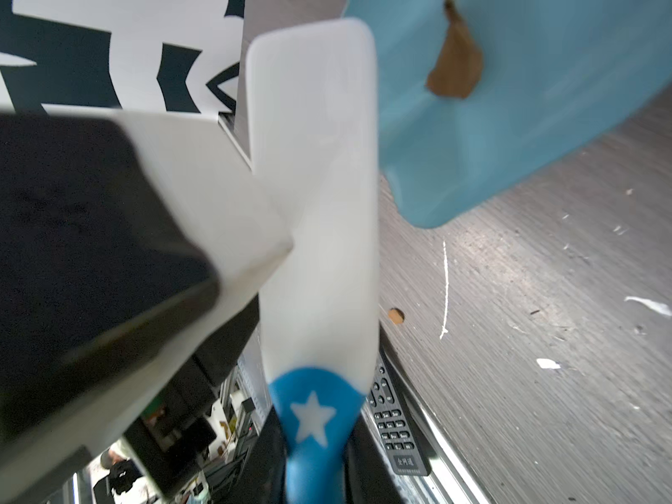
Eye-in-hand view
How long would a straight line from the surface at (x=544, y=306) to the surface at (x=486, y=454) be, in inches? 5.1 in
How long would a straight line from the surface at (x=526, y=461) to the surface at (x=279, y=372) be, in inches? 8.9 in
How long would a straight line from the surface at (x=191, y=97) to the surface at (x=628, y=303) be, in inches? 22.8 in
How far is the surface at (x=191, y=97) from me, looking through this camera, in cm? 47.3 cm
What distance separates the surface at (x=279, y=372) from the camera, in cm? 7.8 cm
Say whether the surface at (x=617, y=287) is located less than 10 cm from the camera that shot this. no
